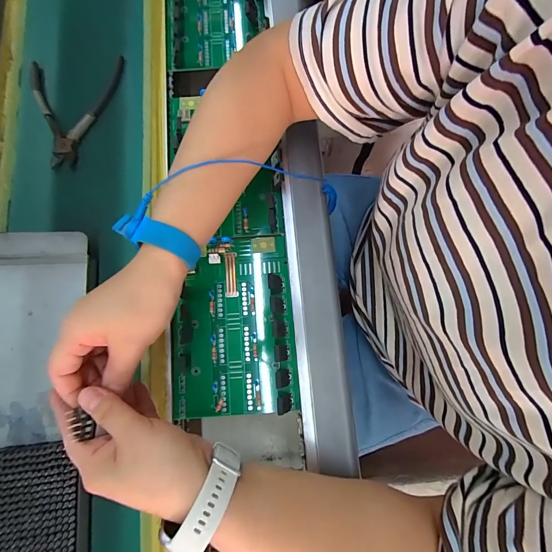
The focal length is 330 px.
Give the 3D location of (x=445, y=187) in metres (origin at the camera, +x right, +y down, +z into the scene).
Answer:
(0.121, -0.063, 0.233)

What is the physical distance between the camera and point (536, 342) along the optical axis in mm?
190

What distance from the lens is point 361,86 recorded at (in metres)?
0.249

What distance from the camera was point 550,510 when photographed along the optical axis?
7.87 inches

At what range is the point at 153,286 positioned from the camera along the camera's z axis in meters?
0.233

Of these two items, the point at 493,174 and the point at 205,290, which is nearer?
the point at 493,174

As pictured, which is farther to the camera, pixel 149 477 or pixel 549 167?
pixel 149 477

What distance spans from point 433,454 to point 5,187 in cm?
72.9

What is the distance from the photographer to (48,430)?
30.5 centimetres

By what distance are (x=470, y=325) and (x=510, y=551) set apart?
139mm

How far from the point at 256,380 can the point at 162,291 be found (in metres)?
0.145

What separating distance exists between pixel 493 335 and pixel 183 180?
0.786 feet

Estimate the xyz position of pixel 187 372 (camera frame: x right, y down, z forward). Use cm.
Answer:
(-8.9, 9.7, 32.8)

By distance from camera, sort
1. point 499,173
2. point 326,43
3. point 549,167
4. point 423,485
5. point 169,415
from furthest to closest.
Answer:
1. point 423,485
2. point 169,415
3. point 326,43
4. point 499,173
5. point 549,167

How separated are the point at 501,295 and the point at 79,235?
14.34 inches

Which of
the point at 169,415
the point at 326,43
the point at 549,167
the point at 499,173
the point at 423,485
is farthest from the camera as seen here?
the point at 423,485

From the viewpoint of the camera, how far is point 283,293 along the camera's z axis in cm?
34.3

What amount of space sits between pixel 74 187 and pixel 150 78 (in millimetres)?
152

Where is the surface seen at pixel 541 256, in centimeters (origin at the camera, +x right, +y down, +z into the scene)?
(15.7, -1.2, 19.3)

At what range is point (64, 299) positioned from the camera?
33.3 centimetres

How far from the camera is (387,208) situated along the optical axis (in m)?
0.296

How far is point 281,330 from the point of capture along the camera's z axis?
320 mm

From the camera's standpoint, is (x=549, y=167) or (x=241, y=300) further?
(x=241, y=300)
